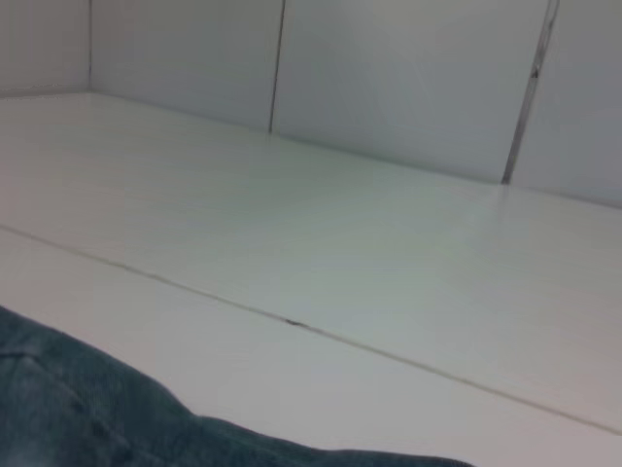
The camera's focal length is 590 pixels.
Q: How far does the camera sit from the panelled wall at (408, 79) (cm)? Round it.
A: 85
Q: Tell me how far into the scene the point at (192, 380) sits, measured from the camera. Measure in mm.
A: 301
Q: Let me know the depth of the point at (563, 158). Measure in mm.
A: 824
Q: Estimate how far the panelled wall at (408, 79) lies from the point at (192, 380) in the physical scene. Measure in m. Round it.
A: 0.66
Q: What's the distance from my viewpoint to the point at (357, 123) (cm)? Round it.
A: 90
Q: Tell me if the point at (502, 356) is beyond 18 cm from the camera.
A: yes
